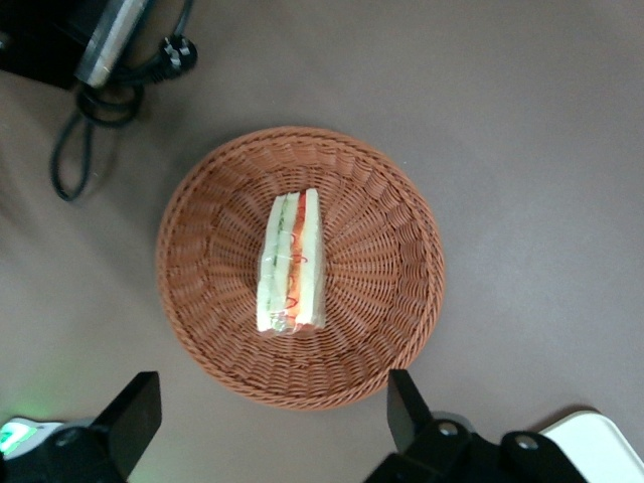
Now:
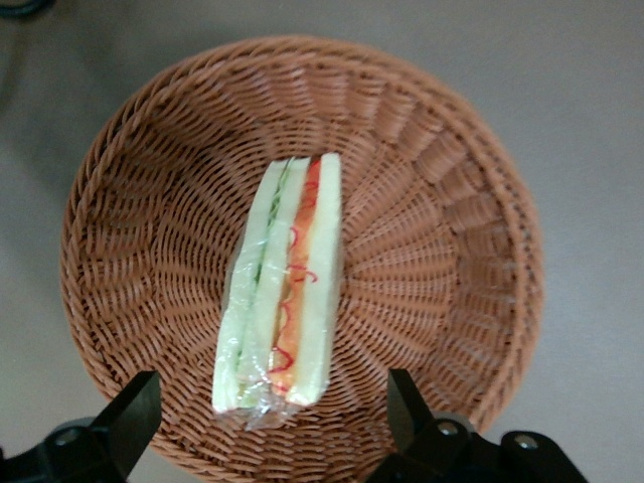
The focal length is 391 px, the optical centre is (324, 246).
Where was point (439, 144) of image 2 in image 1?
[373, 177]
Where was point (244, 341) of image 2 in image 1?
[270, 295]
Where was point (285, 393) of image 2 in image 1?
[294, 320]
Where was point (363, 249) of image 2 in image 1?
[338, 244]
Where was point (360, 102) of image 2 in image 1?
[325, 157]
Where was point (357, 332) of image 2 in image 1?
[340, 297]
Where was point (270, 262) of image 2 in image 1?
[281, 254]
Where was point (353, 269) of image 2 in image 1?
[333, 257]
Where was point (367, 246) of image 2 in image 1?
[340, 242]
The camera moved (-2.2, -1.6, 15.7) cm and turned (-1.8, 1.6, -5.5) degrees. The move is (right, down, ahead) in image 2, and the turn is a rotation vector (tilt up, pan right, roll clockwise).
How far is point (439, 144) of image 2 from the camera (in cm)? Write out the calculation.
Match in image 1: (373, 177)
Lens distortion: small
Without the rotation = (373, 177) rotated by (1.8, -1.6, 5.5) degrees = (369, 169)
Parallax in x = 369 − 439 = -70 px
Pixels from centre = 369 − 324 = 45 px
Depth = (focal length × move right − pixels from centre × move ahead) ÷ parallax = (391 × (-2.2) − 45 × 15.7) ÷ (-70) = (-860.2 − 706.5) ÷ (-70) = -1566.7 ÷ (-70) = 22.4 cm
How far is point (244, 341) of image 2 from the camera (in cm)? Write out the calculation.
Match in image 1: (270, 295)
Lens distortion: small
Without the rotation = (270, 295) rotated by (1.8, -1.6, 5.5) degrees = (255, 277)
Parallax in y = 277 − 341 = -64 px
Pixels from centre = 277 − 246 = 31 px
Depth = (focal length × move down − pixels from centre × move ahead) ÷ parallax = (391 × (-1.6) − 31 × 15.7) ÷ (-64) = (-625.6 − 486.7) ÷ (-64) = -1112.3 ÷ (-64) = 17.4 cm
